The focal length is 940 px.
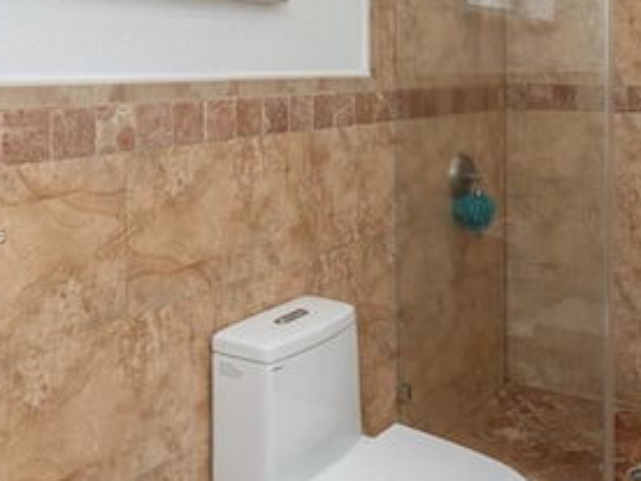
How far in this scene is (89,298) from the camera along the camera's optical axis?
1844mm

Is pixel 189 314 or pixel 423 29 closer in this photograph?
pixel 189 314

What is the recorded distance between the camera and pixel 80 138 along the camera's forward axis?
5.91 feet

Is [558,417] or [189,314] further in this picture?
[558,417]

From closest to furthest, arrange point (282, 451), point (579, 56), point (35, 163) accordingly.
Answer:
point (35, 163) < point (282, 451) < point (579, 56)

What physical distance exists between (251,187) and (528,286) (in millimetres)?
927

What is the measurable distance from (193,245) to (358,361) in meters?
0.67

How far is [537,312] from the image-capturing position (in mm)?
2668

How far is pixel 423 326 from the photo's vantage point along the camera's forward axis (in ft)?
9.21

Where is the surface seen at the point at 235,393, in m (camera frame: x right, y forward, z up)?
(-0.18, 2.08, -0.33)

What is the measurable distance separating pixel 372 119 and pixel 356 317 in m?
0.55

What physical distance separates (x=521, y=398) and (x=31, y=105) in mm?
1623

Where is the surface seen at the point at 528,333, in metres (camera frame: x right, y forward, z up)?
(0.61, 2.68, -0.27)

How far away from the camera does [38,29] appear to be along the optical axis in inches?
67.8

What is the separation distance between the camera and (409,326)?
2797 millimetres

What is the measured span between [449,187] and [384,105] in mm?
310

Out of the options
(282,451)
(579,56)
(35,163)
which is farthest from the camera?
(579,56)

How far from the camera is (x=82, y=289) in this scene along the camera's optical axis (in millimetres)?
1830

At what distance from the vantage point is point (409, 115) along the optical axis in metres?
2.74

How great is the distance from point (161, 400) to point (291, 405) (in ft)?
0.89

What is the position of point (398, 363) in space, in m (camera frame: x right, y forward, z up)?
(0.23, 2.79, -0.37)

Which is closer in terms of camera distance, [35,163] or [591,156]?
[35,163]

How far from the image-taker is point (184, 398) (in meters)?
2.06
